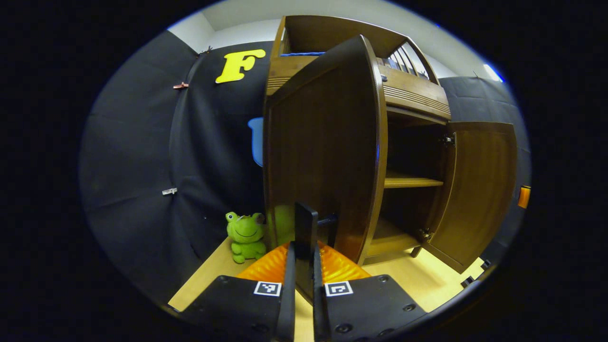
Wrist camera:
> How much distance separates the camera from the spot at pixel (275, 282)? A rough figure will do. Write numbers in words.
seven centimetres
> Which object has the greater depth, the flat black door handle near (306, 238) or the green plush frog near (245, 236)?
the green plush frog
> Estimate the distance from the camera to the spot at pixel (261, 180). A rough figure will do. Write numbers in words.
eighty-one centimetres
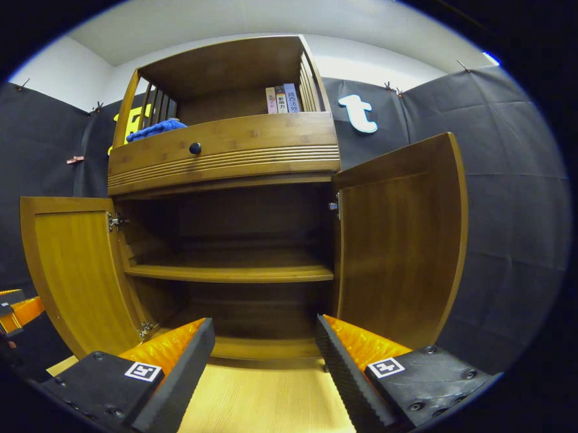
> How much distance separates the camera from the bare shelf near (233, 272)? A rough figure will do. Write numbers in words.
forty-six centimetres
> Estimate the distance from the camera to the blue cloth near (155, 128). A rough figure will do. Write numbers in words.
forty-two centimetres
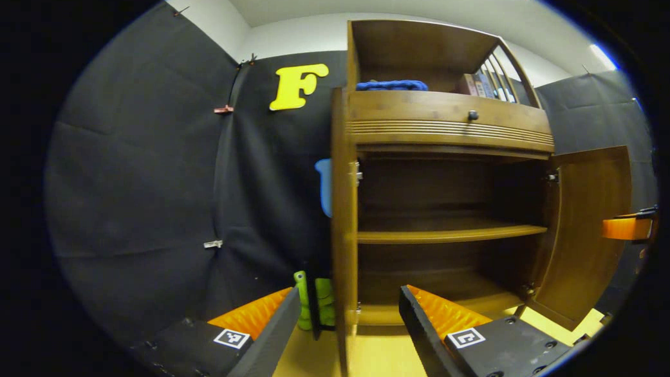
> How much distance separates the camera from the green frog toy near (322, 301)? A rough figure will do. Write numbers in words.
fifty-four centimetres
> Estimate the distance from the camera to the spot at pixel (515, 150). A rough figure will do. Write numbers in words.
thirty-five centimetres
